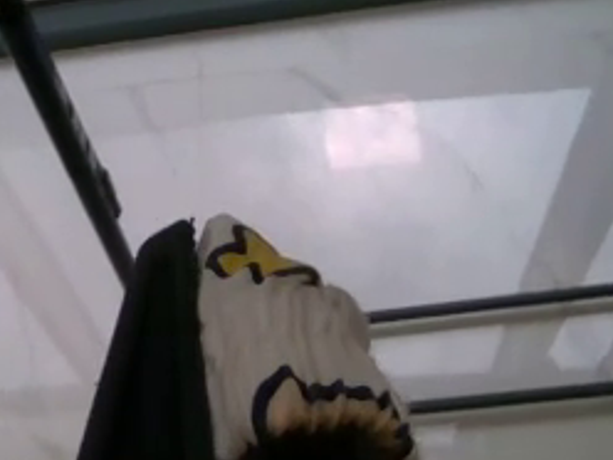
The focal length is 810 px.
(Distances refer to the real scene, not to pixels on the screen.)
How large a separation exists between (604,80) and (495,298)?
42.7 cm

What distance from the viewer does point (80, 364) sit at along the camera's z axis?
116.9 centimetres

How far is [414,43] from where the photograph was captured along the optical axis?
4.728ft

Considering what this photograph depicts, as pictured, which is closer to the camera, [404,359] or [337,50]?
[404,359]

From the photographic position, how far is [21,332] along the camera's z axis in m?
1.195

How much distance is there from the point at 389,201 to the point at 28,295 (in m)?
0.579

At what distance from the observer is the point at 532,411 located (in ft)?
3.709

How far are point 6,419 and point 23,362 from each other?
91 millimetres

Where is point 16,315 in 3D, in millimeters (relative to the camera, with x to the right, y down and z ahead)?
(-454, 133, 1209)

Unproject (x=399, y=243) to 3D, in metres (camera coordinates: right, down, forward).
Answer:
(0.129, 0.021, 1.255)

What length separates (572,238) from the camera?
4.109ft

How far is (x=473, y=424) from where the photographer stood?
1.123 metres

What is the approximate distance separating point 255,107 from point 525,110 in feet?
1.372

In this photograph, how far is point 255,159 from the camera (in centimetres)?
133.9

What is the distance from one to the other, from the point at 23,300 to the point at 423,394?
614mm

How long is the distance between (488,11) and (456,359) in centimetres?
62.8

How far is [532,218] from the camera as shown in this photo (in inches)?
50.01

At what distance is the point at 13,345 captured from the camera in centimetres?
118.6

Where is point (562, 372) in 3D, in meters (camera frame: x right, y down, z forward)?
(0.327, 0.189, 1.153)
